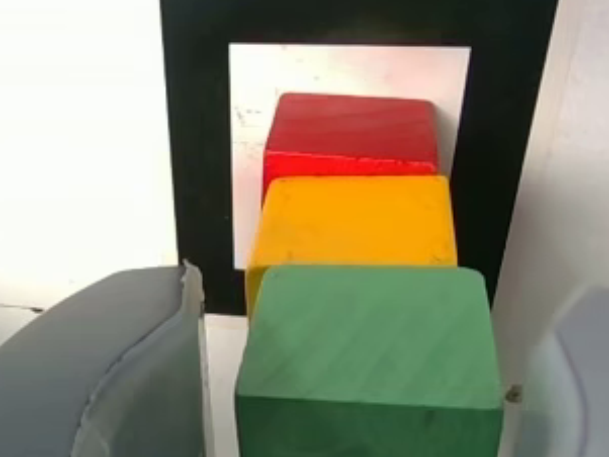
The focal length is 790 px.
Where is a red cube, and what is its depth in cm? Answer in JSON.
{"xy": [322, 134], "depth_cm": 19.0}
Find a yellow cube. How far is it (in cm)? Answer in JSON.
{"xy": [316, 219], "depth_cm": 16.5}
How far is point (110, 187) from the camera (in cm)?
24.2
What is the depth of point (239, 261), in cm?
24.8
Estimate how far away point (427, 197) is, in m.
0.168
